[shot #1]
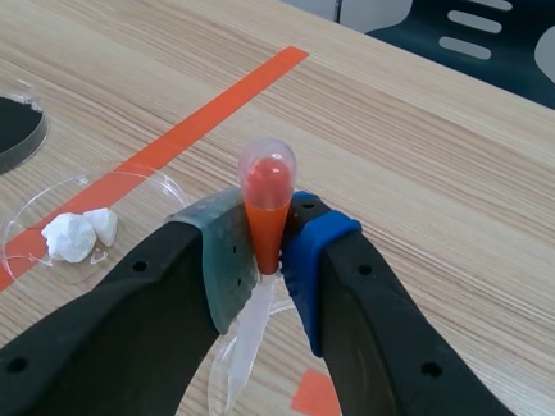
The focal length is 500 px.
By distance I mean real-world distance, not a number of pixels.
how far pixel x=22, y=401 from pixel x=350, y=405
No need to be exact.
0.05 m

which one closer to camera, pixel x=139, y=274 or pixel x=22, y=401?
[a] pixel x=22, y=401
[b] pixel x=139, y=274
a

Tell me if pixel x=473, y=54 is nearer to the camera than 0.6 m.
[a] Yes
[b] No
b

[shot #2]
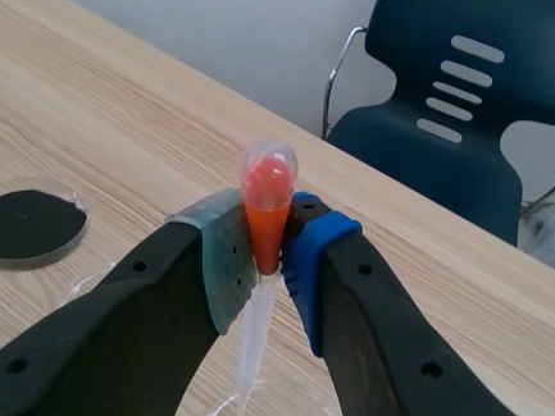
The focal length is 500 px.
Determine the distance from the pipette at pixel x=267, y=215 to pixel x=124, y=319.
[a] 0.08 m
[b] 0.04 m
b

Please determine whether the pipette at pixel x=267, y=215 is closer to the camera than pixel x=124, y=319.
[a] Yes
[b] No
b

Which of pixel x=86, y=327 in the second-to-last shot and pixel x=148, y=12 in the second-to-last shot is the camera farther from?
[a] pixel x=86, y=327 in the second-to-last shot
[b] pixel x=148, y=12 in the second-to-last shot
b

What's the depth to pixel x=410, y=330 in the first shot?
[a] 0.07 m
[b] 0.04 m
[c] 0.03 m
a

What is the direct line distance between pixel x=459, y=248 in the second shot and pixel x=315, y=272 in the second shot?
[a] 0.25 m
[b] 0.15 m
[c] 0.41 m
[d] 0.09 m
c

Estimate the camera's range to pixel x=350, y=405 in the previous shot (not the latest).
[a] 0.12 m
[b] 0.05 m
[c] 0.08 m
c

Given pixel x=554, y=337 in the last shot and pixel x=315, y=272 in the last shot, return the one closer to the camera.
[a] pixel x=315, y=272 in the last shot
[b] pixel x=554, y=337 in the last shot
a

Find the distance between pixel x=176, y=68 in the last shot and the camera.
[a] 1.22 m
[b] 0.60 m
b

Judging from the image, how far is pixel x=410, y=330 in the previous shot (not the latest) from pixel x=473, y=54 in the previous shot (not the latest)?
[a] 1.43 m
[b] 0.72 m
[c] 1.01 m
c

